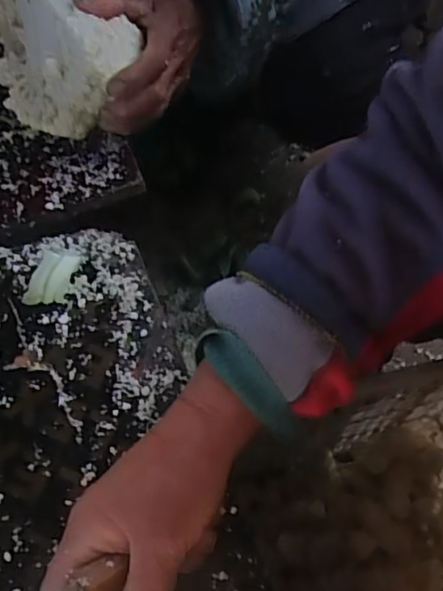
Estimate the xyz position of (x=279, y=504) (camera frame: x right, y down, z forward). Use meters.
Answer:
(0.071, 0.257, 0.678)

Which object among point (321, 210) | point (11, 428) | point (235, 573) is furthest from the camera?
point (11, 428)

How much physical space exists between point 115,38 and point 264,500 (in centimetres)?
52.2

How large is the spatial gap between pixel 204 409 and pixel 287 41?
0.43 meters

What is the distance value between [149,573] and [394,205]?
21.6 centimetres

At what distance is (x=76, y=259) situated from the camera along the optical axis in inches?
19.18

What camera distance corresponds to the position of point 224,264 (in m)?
0.91

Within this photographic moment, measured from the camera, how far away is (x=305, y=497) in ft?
2.22

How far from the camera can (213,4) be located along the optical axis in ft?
1.69

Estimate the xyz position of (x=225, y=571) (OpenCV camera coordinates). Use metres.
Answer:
(0.003, 0.186, 0.367)

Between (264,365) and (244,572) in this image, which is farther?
(244,572)

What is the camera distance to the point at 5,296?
1.548 feet

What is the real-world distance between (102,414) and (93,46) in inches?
11.10

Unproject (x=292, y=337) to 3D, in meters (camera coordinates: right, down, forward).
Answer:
(0.035, 0.021, 0.277)

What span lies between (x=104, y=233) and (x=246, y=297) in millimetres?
253

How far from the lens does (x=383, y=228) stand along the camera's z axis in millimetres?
295

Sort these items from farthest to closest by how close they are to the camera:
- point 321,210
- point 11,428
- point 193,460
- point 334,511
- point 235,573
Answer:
point 334,511, point 11,428, point 235,573, point 321,210, point 193,460

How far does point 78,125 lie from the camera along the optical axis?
499mm

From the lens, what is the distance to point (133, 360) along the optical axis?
44.5cm

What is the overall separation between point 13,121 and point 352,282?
0.40 m

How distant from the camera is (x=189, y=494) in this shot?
0.27 m

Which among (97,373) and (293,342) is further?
(97,373)
